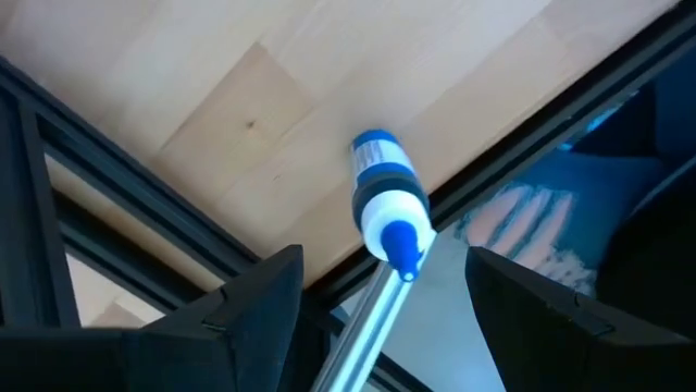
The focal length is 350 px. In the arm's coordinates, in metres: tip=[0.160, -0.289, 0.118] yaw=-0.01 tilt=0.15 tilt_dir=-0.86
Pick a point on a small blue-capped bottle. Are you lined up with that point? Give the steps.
Small blue-capped bottle: at (389, 196)
Going straight down, the gripper lands at: (364, 198)
Error right in the picture ≈ 0.009 m
Error up in the picture ≈ 0.003 m
Picture right, in the arm's axes = (cos(yaw), sin(yaw)) = (cos(-0.01), sin(-0.01)) = (1.000, -0.010)
Picture up, in the arm's axes = (-sin(yaw), cos(yaw)) = (0.010, 1.000)
Move = error right × picture right + error up × picture up = 0.009 × (1.000, -0.010) + 0.003 × (0.010, 1.000) = (0.009, 0.003) m
New position = tip + move = (0.160, -0.289) + (0.009, 0.003) = (0.169, -0.286) m
Distance to move = √(0.009² + 0.003²) = 0.009 m
Lined up (within 0.02 m)? 0.009 < 0.02, so yes
